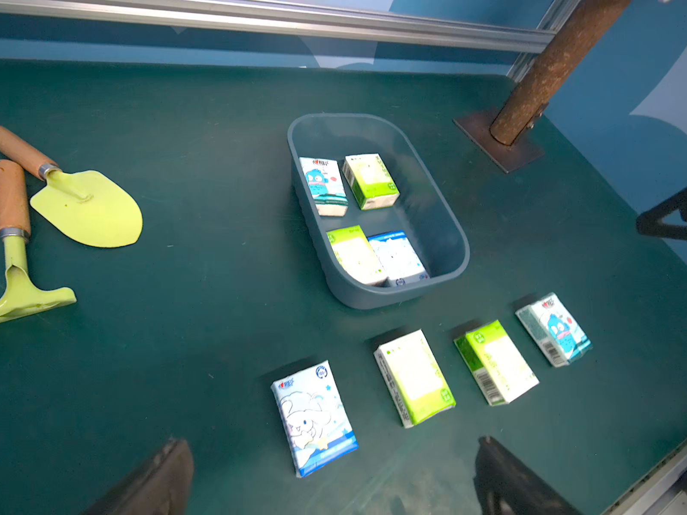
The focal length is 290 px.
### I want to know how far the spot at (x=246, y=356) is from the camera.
0.260 metres

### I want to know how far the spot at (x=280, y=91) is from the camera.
0.473 metres

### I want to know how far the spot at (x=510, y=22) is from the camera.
0.638 metres

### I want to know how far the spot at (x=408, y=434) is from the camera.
0.262 metres

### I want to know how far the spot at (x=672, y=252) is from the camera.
0.518 metres

